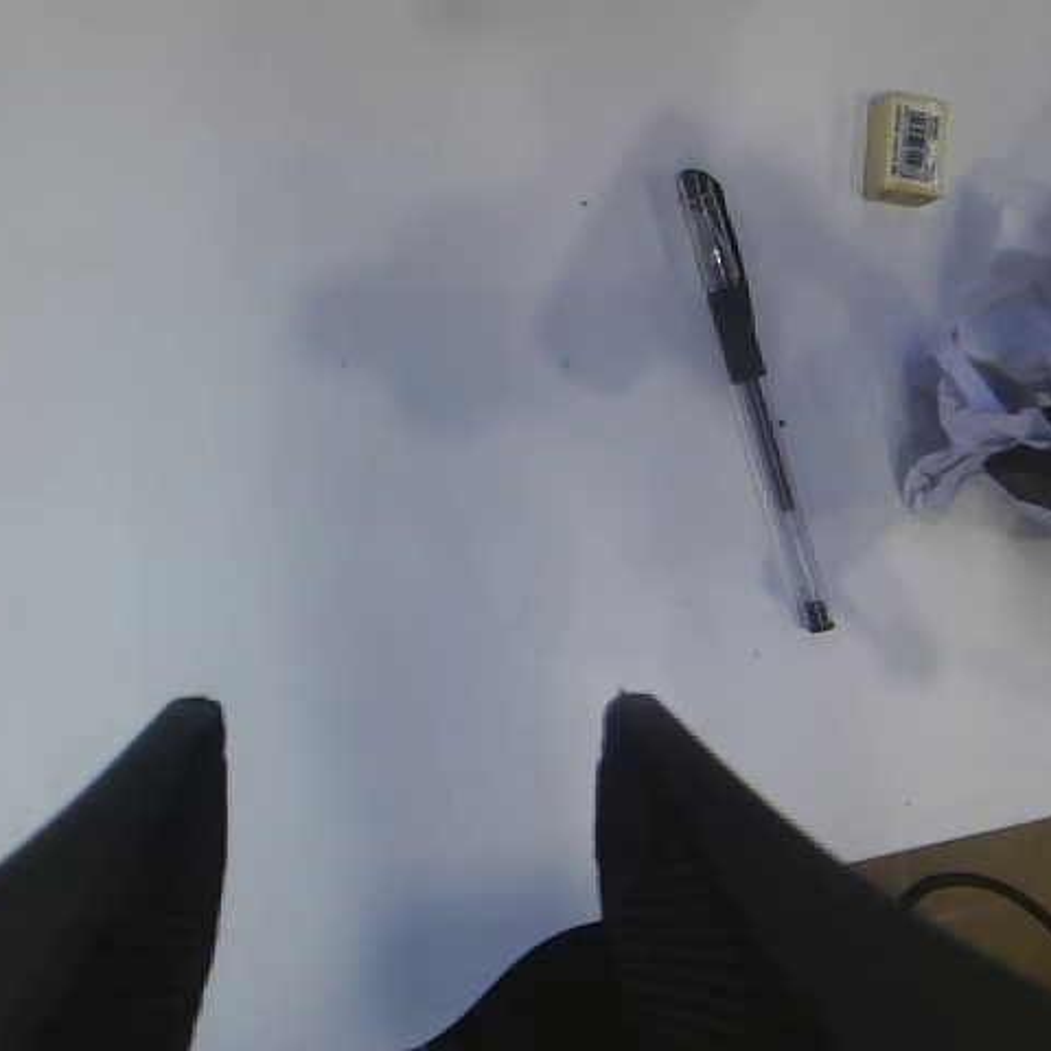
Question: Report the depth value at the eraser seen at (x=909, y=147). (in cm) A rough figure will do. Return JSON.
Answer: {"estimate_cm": 35}

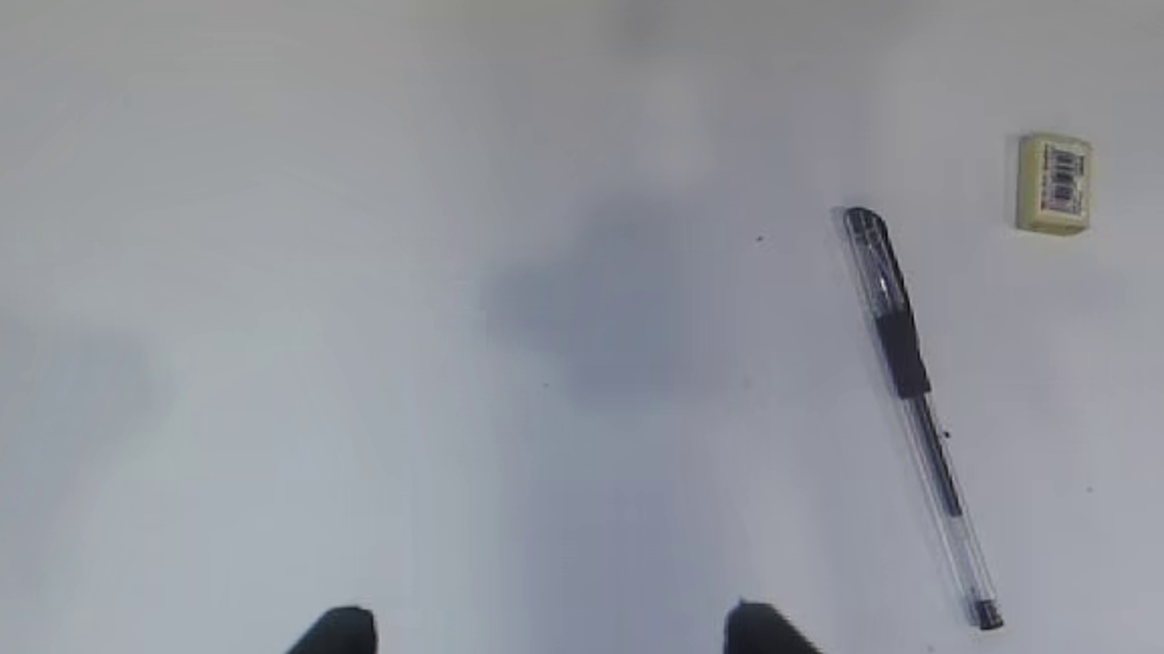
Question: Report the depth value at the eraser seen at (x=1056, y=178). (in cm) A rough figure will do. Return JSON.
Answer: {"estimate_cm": 35}

